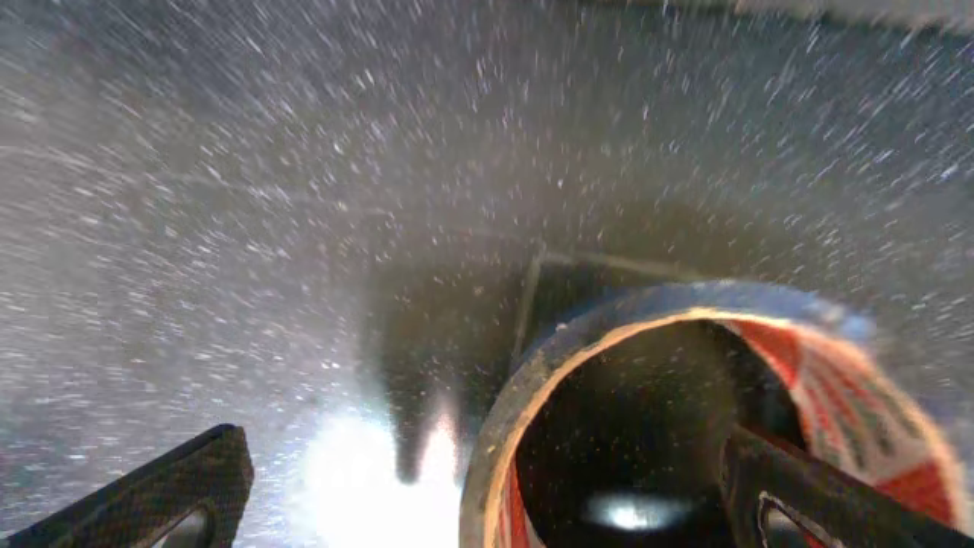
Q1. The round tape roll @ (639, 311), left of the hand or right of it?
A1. right

